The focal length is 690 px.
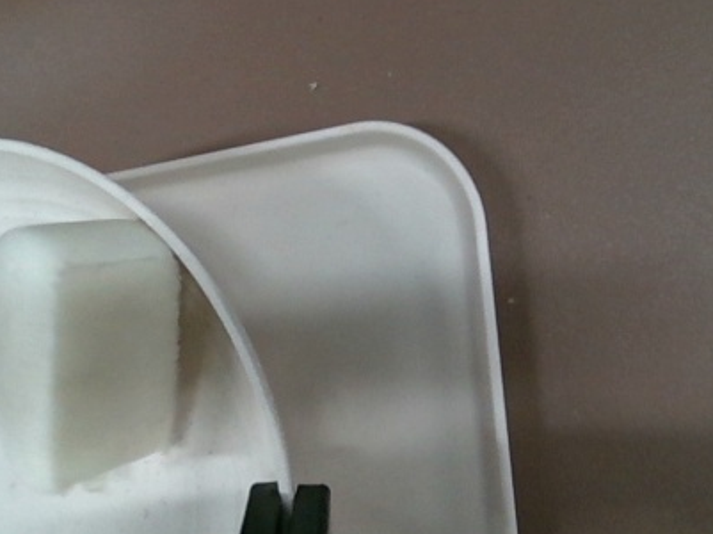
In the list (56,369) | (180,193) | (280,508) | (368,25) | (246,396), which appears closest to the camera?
(280,508)

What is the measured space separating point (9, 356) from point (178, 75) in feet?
0.374

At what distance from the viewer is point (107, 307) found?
7.05 inches

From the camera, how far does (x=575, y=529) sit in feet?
0.628

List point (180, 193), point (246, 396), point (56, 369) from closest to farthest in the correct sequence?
point (56, 369)
point (246, 396)
point (180, 193)

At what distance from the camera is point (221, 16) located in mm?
235

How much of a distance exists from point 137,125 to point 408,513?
0.529 ft

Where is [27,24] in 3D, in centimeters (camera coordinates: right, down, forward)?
(-12.9, -9.5, 26.5)

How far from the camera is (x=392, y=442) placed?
0.206m

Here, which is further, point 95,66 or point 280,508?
point 95,66

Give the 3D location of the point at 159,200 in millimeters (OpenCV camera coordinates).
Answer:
(-69, -23, 240)

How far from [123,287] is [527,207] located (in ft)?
0.375

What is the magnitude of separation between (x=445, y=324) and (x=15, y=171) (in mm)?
138

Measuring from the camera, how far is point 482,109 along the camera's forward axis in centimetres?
20.3

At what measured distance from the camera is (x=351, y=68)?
21.8 centimetres

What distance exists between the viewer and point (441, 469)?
0.201 meters

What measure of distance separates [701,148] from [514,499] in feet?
0.356

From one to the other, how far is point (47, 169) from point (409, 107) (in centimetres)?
11.1

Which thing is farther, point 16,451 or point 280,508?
point 16,451

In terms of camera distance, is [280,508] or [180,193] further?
[180,193]

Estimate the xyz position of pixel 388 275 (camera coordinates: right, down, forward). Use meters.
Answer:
(0.009, 0.002, 0.208)

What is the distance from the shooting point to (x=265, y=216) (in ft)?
0.733

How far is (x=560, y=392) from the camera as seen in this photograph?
194 mm
